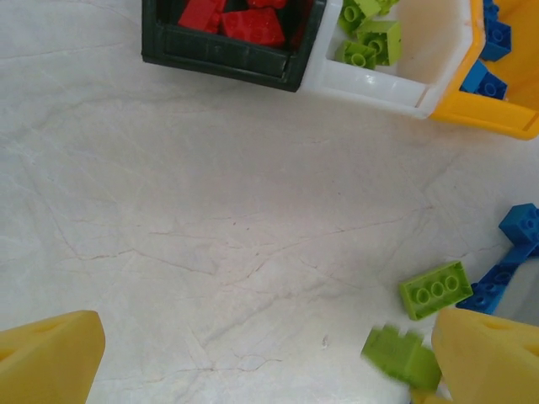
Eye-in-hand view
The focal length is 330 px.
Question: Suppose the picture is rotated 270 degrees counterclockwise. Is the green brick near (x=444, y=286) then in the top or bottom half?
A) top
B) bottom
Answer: B)

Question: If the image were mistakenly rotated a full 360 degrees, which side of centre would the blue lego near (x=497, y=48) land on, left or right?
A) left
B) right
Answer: B)

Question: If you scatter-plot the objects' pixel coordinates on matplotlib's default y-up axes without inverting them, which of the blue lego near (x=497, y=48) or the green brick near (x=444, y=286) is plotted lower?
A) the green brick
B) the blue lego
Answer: B)

